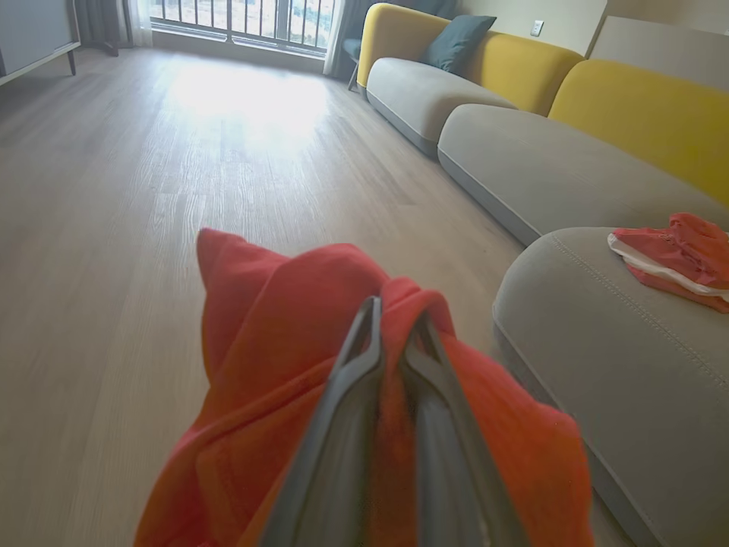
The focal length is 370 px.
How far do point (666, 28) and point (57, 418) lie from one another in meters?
2.538

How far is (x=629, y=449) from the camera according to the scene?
0.508 meters

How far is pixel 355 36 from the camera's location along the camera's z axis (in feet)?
10.711

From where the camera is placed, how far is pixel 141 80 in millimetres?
2149

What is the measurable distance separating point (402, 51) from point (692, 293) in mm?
2710

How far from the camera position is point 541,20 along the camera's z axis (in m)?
2.199

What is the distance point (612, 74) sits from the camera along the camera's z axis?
1.514 metres

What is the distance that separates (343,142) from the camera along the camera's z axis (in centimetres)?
192.7

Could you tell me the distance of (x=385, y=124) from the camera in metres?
2.330

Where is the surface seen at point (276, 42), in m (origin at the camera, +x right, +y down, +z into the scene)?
(-0.794, -2.090, 3.341)

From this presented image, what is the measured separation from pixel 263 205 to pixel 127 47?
8.225ft

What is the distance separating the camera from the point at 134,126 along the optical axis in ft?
5.270

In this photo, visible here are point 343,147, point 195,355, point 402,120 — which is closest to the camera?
point 195,355

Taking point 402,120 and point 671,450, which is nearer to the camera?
point 671,450

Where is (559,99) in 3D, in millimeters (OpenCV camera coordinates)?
(965, -868, 1722)

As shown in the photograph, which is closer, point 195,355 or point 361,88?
point 195,355

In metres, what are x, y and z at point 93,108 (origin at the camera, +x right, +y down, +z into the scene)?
(-1.196, -0.731, 1.697)

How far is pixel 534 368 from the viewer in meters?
0.684

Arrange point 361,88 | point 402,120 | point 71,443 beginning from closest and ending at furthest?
point 71,443 → point 402,120 → point 361,88

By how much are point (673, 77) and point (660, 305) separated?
1.496 metres

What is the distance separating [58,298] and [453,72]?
240.4 centimetres

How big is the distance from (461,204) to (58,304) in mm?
1315

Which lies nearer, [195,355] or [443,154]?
[195,355]
